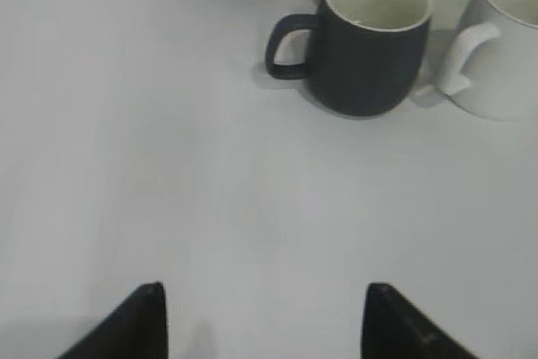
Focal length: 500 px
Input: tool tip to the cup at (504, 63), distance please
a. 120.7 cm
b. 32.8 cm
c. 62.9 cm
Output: b
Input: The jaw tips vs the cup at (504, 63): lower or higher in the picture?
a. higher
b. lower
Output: b
